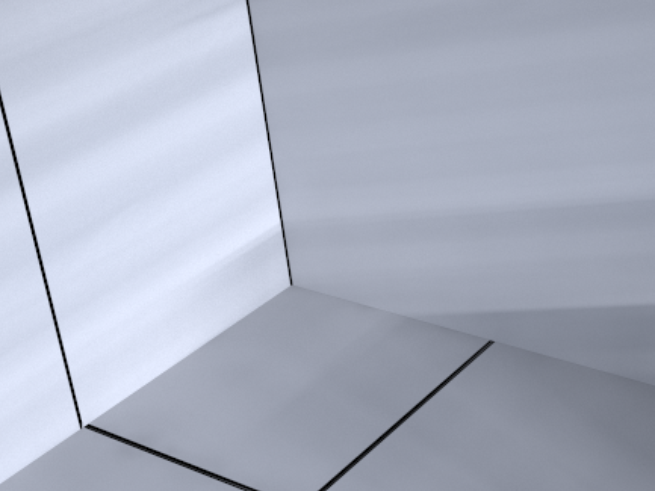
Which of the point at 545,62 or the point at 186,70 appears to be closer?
the point at 545,62

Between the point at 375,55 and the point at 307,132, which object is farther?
the point at 307,132

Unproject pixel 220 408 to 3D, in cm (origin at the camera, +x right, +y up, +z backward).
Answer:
(-20, -31, -255)

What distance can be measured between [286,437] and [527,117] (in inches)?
28.4

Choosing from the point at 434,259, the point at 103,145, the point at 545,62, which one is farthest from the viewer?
the point at 434,259

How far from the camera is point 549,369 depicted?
8.25 feet

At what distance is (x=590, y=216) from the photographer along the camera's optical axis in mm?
2348

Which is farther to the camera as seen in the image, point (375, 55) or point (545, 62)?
point (375, 55)

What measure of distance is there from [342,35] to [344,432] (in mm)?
749

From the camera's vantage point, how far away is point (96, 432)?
8.32ft

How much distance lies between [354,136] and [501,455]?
2.35 feet

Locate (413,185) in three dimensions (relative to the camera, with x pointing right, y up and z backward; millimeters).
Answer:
(169, 118, -2592)

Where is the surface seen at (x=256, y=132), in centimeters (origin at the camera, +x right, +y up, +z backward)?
(-14, 23, -276)

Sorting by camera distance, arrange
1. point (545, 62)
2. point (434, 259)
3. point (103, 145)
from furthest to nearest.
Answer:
point (434, 259)
point (103, 145)
point (545, 62)

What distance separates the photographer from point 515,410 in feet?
7.92

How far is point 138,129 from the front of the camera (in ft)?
8.23

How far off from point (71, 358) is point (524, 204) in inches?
34.5

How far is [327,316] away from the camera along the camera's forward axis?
9.21ft

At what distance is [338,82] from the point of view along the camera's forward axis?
2.60 metres

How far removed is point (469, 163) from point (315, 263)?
53cm

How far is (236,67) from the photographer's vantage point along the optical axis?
2.68 m

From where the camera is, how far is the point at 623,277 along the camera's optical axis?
236 centimetres

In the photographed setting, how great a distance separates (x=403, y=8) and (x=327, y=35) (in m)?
0.20
